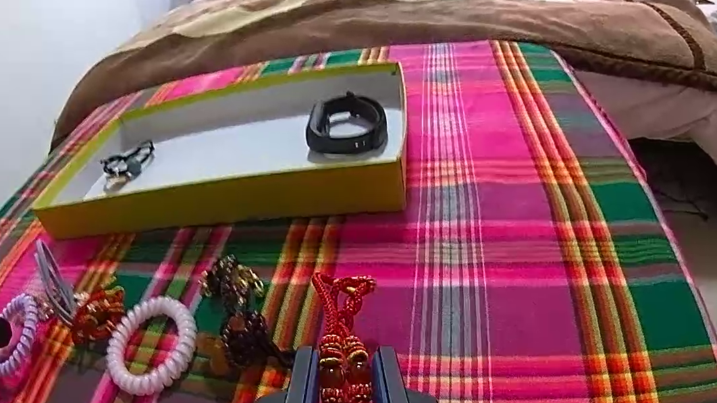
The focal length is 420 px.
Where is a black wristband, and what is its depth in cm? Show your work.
Location: (357, 106)
Edge pixels: (308, 122), (386, 122)
Size in pixels = 386 - 308 = 78 px
Actual size ≈ 5.3 cm
Distance = focal length × actual size / size in pixels = 420 × 5.3 / 78 = 28.5 cm
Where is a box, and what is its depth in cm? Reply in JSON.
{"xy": [233, 157], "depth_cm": 30.1}
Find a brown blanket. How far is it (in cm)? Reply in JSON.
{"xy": [608, 17], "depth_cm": 60.5}
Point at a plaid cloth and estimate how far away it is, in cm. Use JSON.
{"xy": [533, 298], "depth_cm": 16.9}
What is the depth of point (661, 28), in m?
0.566
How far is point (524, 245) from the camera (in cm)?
19.0
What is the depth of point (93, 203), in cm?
24.2
